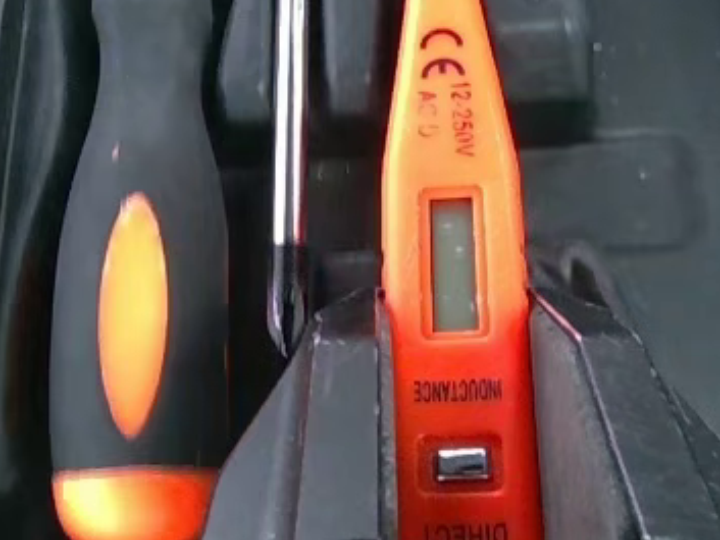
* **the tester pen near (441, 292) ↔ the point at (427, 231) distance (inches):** 0.3
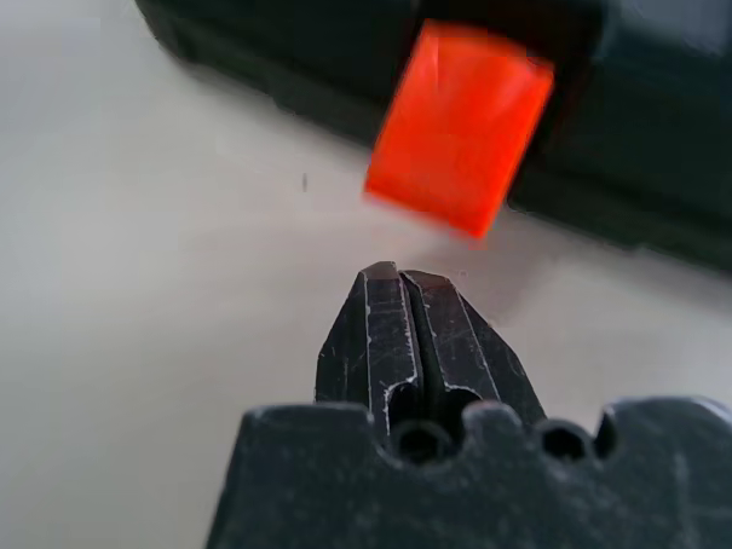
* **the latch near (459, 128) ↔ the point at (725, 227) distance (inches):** 3.1
